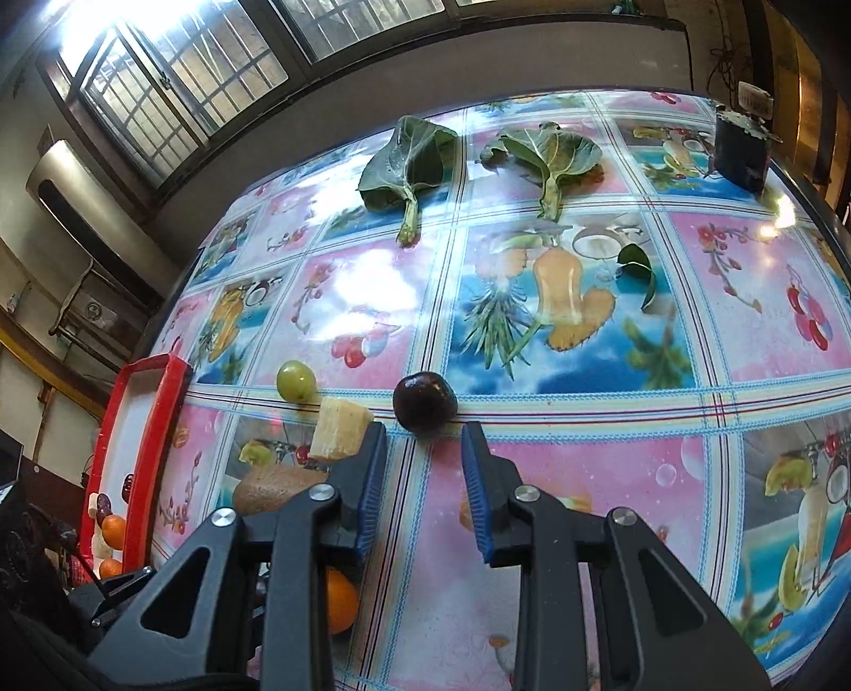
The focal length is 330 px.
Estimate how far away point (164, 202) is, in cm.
124.0
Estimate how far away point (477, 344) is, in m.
0.16
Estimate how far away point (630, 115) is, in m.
0.21
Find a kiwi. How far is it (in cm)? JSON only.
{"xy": [267, 488], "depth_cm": 11.2}
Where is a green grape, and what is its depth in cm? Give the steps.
Position in the image: (297, 380)
Opposite edges: (296, 360), (296, 403)
Span in the image = 403 − 360 = 43 px
Actual span ≈ 2.4 cm
Distance = focal length × actual span ÷ span in the image = 330 × 2.4 ÷ 43 = 18.4 cm
